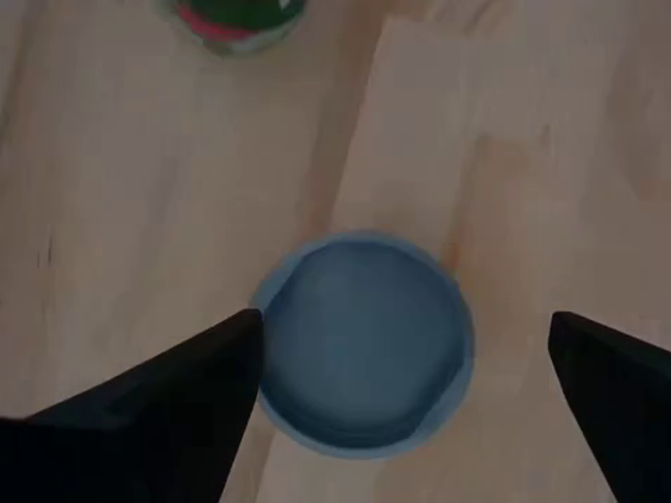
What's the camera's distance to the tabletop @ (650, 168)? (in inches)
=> about 6.8 inches
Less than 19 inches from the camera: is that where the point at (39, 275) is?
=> yes
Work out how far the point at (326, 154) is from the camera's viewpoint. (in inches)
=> about 7.3 inches
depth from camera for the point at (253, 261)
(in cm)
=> about 19.0 centimeters
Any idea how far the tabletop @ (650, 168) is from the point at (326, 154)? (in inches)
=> about 5.2 inches
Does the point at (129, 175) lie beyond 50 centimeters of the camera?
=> no
